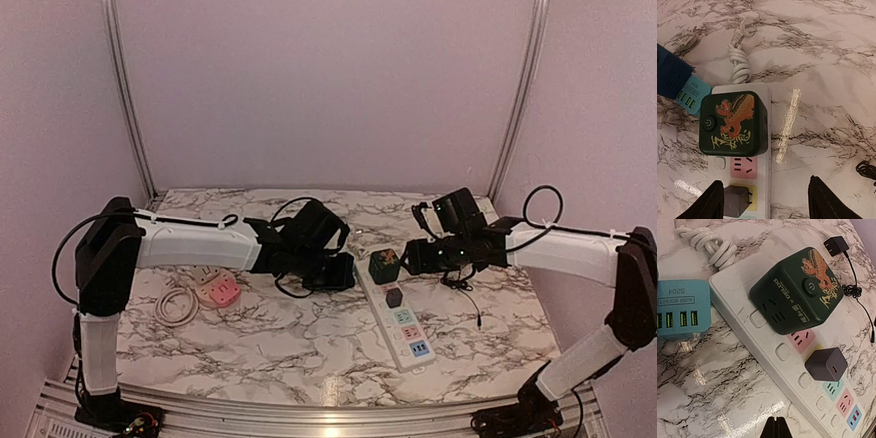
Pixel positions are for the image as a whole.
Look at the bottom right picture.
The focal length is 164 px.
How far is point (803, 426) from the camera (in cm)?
20.3
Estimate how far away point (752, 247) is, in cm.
19.8
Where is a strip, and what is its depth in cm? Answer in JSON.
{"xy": [735, 279], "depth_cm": 14.9}
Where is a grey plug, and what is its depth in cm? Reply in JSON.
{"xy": [826, 363], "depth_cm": 15.0}
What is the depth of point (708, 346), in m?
0.16
